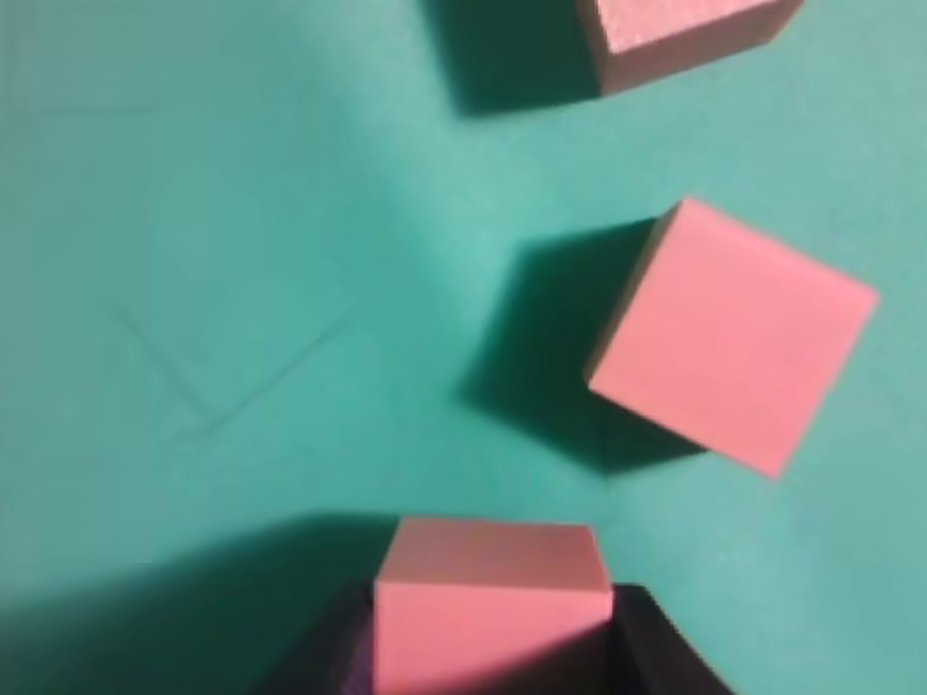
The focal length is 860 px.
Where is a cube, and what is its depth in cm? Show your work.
Location: (725, 347)
Endpoints: (629, 288), (828, 388)
Apparent span = sqrt((828 - 629)^2 + (388 - 288)^2) = 223 px
Physical span: about 3.1 cm
Depth = focal length * physical span / apparent span = 860 * 3.1 / 223 = 12.0 cm
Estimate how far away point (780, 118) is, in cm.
14.6
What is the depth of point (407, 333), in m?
0.154
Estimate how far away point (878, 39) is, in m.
0.143
